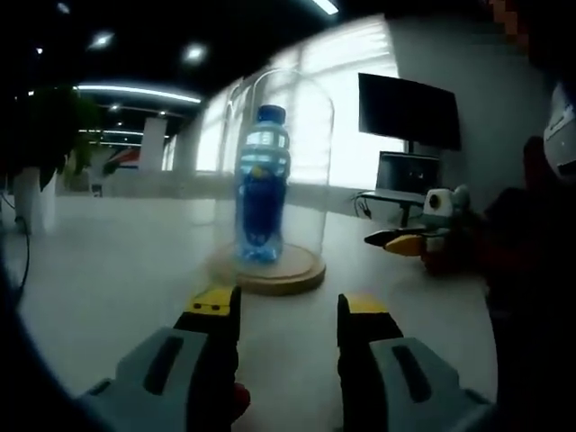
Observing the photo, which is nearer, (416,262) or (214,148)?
(416,262)

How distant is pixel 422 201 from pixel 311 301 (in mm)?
749

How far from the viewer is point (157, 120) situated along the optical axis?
3993 millimetres

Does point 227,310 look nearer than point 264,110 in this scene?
Yes

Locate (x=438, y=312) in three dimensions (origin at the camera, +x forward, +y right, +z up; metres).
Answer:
(0.149, 0.171, -0.121)

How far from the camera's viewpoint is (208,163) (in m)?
3.650

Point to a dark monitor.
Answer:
(409, 112)

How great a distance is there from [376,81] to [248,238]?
106.7cm

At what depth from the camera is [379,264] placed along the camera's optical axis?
1.043ft

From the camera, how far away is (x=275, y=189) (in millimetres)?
233

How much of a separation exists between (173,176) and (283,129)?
1.050 meters

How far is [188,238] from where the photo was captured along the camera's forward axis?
0.357 metres

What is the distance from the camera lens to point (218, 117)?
3.421m

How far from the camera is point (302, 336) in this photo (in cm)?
13.7

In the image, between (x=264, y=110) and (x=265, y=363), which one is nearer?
(x=265, y=363)

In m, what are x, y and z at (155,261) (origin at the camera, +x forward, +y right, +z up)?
(0.223, -0.206, -0.078)

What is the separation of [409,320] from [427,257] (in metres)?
0.124

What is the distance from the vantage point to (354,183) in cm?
144.2
